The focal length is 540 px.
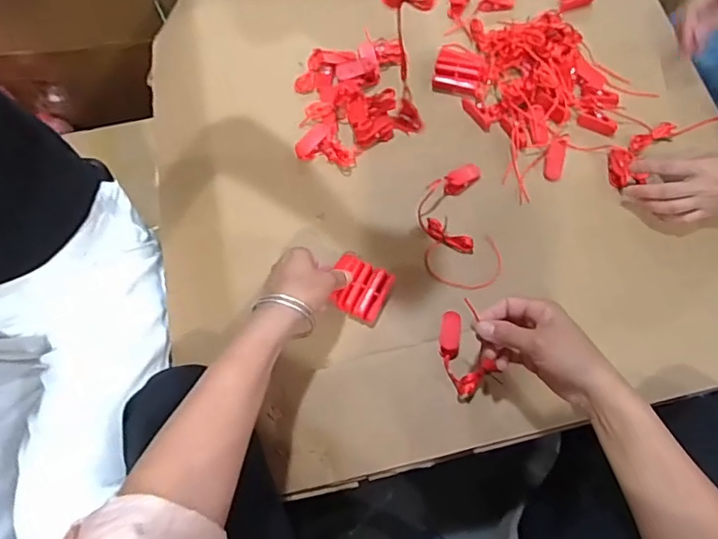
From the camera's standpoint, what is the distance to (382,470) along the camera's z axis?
560 millimetres

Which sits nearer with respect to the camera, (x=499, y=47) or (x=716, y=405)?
(x=716, y=405)

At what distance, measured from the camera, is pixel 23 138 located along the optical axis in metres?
0.610

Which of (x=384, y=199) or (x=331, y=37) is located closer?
(x=384, y=199)

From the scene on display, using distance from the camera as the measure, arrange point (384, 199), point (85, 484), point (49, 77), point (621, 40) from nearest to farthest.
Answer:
point (85, 484) < point (384, 199) < point (621, 40) < point (49, 77)

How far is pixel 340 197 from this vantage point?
0.661 m

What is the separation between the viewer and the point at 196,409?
0.411 m

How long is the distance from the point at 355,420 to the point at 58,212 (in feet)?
1.392

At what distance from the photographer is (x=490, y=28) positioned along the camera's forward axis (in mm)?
730

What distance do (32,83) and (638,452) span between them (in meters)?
1.175

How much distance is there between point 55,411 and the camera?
0.588 metres

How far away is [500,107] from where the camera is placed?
67.0 centimetres

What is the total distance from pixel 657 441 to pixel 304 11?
685 mm

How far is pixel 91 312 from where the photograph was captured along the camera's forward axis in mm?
686

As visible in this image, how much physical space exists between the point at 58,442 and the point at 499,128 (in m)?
0.598

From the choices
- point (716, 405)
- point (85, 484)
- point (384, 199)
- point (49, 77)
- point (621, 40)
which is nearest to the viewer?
point (716, 405)

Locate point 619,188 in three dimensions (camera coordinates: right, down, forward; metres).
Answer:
(0.314, -0.097, 0.630)

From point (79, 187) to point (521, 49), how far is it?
573mm

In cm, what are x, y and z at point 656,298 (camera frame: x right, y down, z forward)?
(36.1, 3.5, 63.2)

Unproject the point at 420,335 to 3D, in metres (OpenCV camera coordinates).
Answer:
(0.068, 0.072, 0.589)

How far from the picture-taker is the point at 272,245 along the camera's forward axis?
65.5 centimetres

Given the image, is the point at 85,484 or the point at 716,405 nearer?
the point at 716,405

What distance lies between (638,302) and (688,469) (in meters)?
0.269
